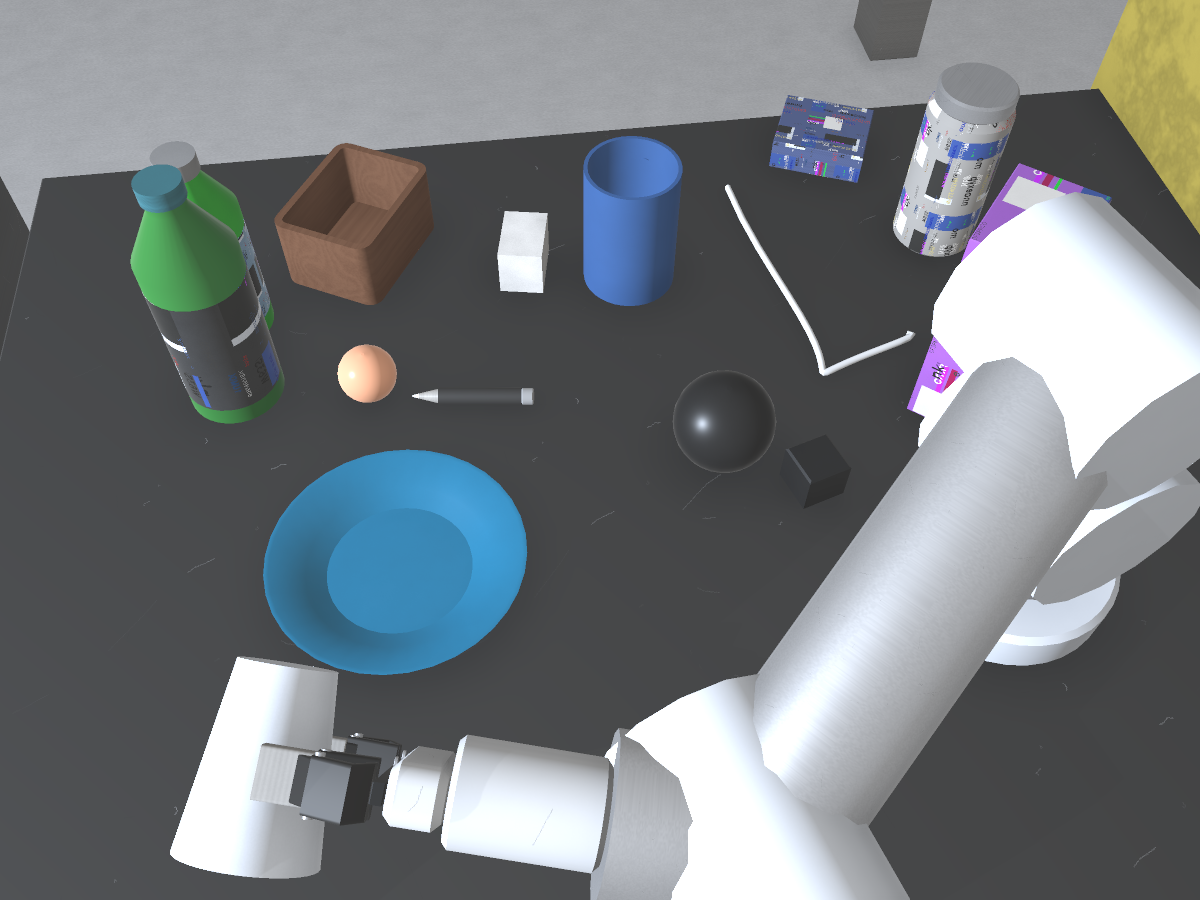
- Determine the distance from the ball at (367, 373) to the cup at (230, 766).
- About 355mm
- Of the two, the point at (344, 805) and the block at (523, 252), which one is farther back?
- The block at (523, 252)
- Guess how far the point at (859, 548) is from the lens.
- About 534mm
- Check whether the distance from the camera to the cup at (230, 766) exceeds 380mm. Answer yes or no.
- Yes
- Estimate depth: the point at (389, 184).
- About 924mm
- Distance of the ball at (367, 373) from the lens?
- About 794mm
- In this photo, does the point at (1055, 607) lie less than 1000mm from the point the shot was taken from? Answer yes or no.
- Yes
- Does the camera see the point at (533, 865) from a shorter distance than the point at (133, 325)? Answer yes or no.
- Yes
